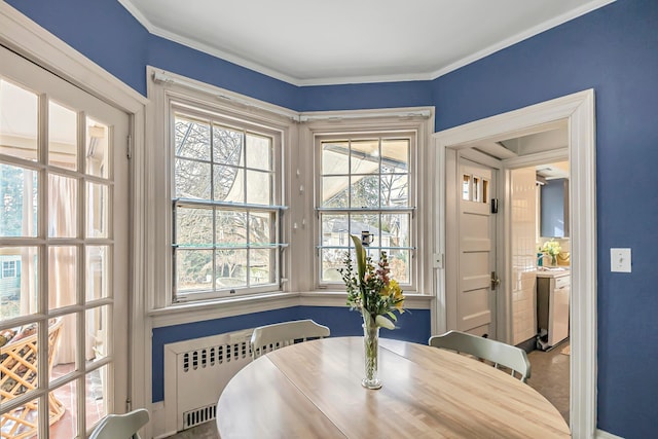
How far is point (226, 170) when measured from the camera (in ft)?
8.30

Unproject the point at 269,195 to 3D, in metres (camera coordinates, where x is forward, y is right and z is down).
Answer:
(2.77, -0.48, -0.19)

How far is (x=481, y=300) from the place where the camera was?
3.13m

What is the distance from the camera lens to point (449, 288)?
268 cm

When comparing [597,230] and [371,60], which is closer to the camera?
[597,230]

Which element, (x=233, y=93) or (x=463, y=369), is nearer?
(x=463, y=369)

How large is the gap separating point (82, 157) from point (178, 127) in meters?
0.74

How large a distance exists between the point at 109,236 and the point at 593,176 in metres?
2.69

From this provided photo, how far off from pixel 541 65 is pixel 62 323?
297 cm

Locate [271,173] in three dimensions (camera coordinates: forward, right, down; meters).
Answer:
(2.77, -0.46, -0.37)

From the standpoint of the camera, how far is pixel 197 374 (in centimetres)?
227

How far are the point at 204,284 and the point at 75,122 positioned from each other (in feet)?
4.05

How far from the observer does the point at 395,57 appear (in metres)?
2.51

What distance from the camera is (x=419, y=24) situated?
213 cm

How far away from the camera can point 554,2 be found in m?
1.92

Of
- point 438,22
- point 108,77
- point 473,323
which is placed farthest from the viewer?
point 473,323

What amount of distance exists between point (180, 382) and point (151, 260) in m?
0.81

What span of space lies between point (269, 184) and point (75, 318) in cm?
154

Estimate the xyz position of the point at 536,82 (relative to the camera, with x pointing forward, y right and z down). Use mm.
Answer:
(2156, 1299, -858)

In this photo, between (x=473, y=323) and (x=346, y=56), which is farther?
(x=473, y=323)

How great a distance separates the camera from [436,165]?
107 inches

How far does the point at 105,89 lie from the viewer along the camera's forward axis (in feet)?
5.78

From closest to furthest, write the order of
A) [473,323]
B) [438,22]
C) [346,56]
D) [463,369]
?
[463,369] < [438,22] < [346,56] < [473,323]
